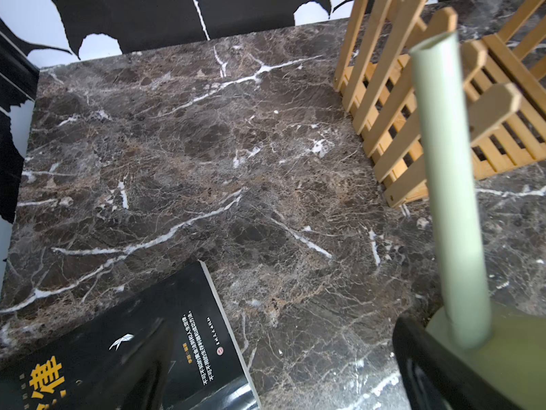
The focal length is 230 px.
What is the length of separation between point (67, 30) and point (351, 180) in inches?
18.46

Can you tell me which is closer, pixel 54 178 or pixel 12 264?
pixel 12 264

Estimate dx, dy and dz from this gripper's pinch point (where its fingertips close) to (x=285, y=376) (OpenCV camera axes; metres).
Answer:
(0.009, 0.111, 0.136)

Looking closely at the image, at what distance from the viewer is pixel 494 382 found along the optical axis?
154 mm

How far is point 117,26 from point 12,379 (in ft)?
1.417

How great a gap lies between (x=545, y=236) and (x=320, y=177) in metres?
0.282

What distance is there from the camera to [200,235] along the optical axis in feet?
0.929

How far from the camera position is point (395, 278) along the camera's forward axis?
0.259 m

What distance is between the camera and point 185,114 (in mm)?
345

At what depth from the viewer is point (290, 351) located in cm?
23.9

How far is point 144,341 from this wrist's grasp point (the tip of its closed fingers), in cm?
5.0

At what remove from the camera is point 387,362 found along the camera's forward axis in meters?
0.233

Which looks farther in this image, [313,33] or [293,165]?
[313,33]

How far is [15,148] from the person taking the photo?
0.355 m

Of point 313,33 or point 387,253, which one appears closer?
point 387,253

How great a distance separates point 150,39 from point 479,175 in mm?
529

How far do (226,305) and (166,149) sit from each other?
212 millimetres

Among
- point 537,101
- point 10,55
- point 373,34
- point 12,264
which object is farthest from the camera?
point 10,55

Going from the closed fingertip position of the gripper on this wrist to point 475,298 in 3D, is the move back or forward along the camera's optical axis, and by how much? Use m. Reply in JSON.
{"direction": "forward", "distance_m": 0.060}

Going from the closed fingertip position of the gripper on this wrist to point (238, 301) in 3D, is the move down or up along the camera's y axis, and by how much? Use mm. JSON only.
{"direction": "down", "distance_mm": 51}

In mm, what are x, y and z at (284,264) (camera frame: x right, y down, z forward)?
(13, 65, 268)

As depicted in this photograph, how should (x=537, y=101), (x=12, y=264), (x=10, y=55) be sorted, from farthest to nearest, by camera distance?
(x=10, y=55) > (x=537, y=101) > (x=12, y=264)

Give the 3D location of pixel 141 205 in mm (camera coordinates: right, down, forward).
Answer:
(-166, 0, 298)

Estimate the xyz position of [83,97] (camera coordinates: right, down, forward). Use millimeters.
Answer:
(-289, -155, 359)

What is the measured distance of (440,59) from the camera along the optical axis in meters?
0.095

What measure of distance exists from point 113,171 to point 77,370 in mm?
210

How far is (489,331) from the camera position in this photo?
170 mm
